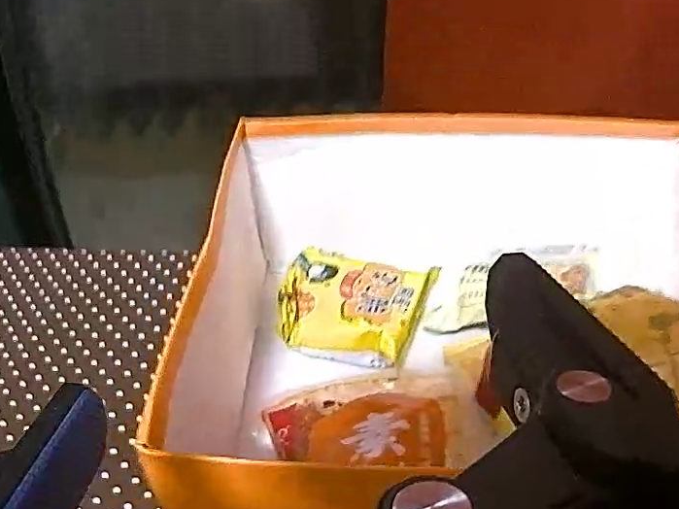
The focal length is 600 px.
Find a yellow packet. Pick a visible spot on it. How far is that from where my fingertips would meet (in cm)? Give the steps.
Where the fingertips would meet: pixel (327, 382), depth ≈ 13.1 cm
Yellow packet: pixel (336, 306), depth ≈ 36.2 cm
Ahead = object depth - fingertip depth = 36.2 - 13.1 = 23.1 cm
Right of the fingertips ≈ 0.5 cm
Down from the fingertips ≈ 1.4 cm
Straight-line distance = sqrt(ahead^2 + right^2 + down^2) = sqrt(23.1^2 + 0.5^2 + 1.4^2) = 23.1 cm
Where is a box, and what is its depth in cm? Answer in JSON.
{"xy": [412, 192], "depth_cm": 39.2}
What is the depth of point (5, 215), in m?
0.614
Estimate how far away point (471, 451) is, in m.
0.275
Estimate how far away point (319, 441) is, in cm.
28.4
